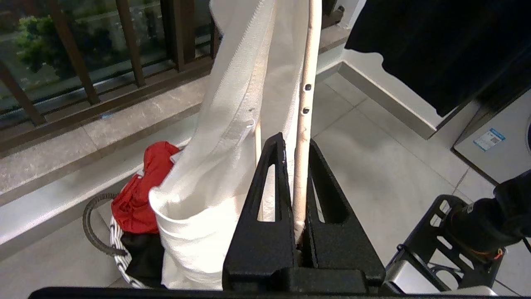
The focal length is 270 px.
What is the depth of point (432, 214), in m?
0.553
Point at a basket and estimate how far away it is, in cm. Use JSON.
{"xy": [115, 250], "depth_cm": 53.0}
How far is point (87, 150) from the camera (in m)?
0.693
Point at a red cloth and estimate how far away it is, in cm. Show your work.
Location: (133, 214)
Endpoints: (131, 232), (153, 143)
Size in pixels = √((153 − 131)² + (232 − 143)²) = 92 px
Actual size ≈ 19.7 cm
Distance = focal length × actual size ÷ size in pixels = 270 × 19.7 ÷ 92 = 57.8 cm
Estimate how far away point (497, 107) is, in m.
1.191
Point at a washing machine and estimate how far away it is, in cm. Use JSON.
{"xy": [495, 148], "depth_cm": 121.0}
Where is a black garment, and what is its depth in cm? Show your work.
Location: (142, 245)
Endpoints: (142, 234), (142, 282)
Size in pixels = 282 − 234 = 48 px
Actual size ≈ 9.8 cm
Distance = focal length × actual size ÷ size in pixels = 270 × 9.8 ÷ 48 = 55.1 cm
